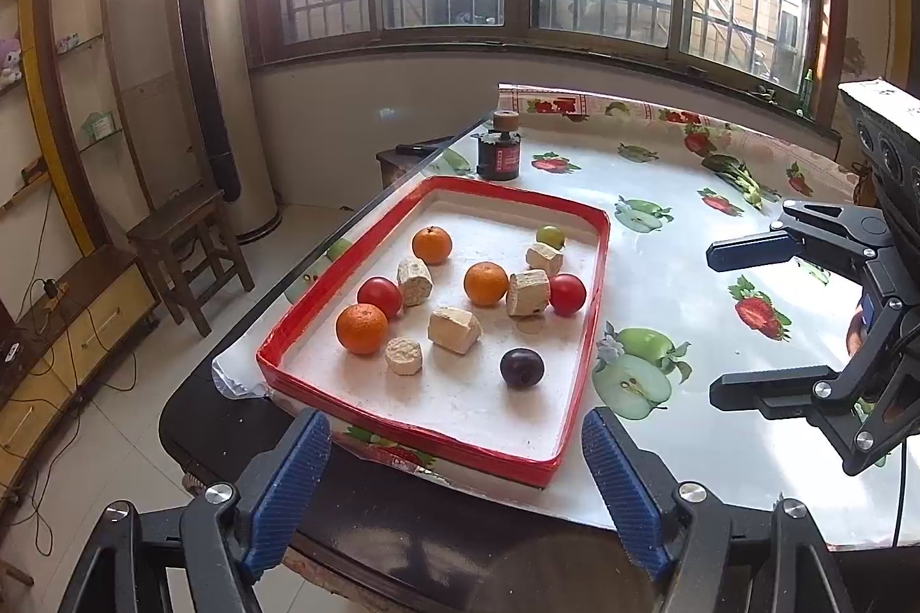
[INFO] the dark plum grasp width (inches): 1.1
[INFO] the green fruit camera distance (inches): 14.1
[INFO] the wooden stool at column 177, row 215 to the cork lid at column 506, row 119 dist (inches): 52.0
[INFO] closer: the wooden stool or the cork lid: cork lid
